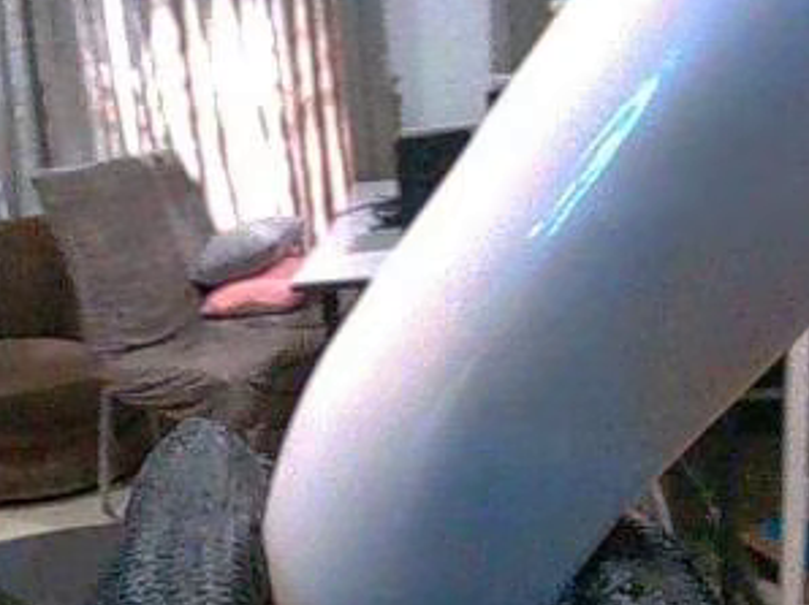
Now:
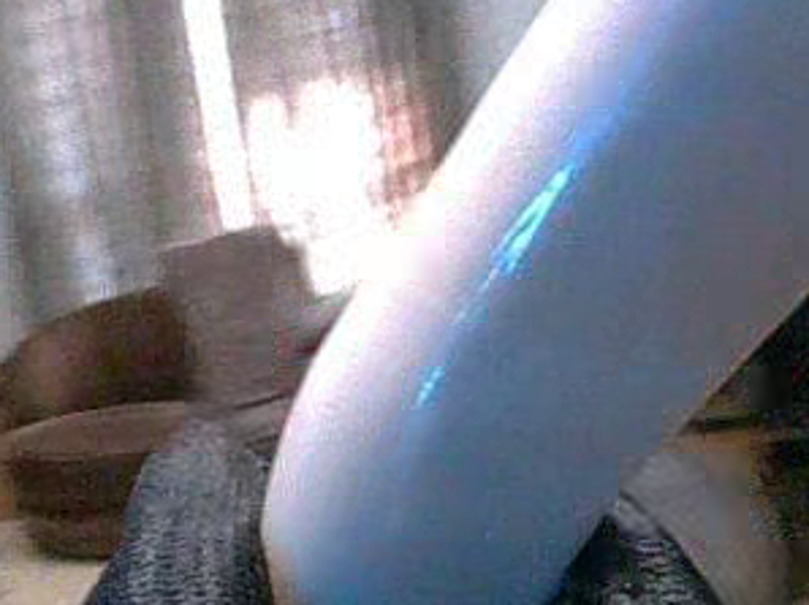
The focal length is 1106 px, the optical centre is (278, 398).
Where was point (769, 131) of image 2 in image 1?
moved
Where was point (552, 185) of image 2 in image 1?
moved
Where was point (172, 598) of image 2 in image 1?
on the gripper
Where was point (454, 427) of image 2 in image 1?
moved
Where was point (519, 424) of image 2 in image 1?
moved
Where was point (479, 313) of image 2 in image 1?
moved
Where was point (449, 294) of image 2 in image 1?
moved
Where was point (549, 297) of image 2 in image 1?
moved
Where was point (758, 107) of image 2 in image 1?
moved
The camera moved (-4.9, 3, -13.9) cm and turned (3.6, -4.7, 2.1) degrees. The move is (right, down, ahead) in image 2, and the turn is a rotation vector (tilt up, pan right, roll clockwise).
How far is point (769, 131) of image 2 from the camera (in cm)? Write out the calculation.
In image 1: it moved, so can't triangulate
Estimated depth ≈ 6.6 cm
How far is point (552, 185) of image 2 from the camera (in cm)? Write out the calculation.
In image 1: it moved, so can't triangulate
Estimated depth ≈ 6.8 cm
